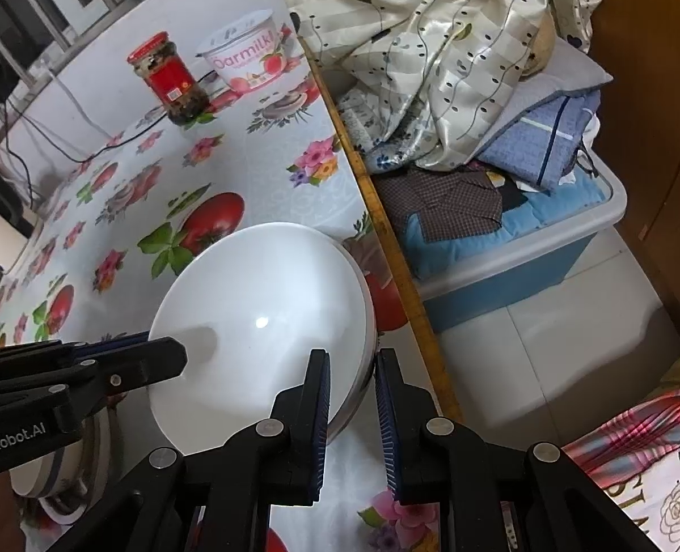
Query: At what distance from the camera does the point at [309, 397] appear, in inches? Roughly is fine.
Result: Around 4 inches.
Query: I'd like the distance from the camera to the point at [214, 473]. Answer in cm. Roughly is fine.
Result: It's about 7 centimetres away.
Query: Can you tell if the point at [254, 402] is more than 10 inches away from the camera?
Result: No.
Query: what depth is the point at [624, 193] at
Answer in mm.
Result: Roughly 493 millimetres from the viewpoint.
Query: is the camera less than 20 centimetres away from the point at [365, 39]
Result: No.
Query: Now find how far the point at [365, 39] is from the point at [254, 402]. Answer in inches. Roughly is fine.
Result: Looks like 21 inches.
